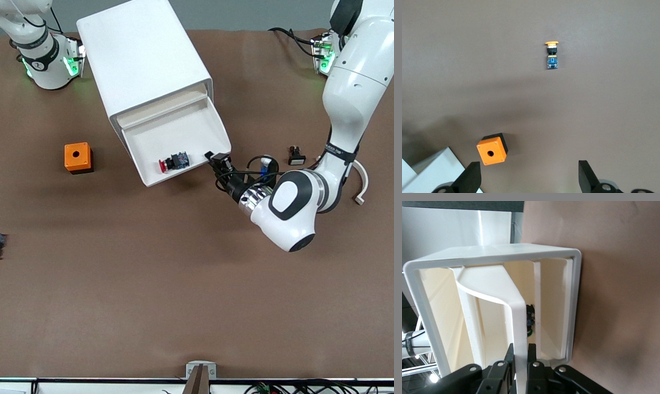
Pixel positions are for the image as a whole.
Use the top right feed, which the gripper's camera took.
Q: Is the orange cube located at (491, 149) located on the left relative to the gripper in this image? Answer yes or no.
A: Yes.
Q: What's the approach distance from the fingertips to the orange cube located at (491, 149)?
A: 361 mm.
